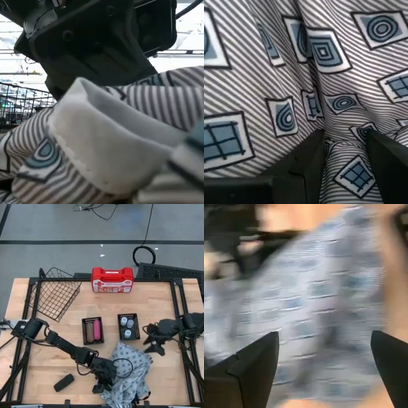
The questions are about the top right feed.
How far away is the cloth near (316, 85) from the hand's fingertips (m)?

about 0.04m

